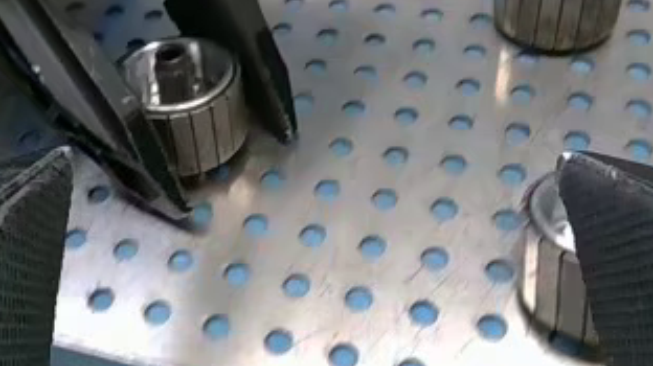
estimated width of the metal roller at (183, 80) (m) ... 0.027
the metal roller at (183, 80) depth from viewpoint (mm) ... 220
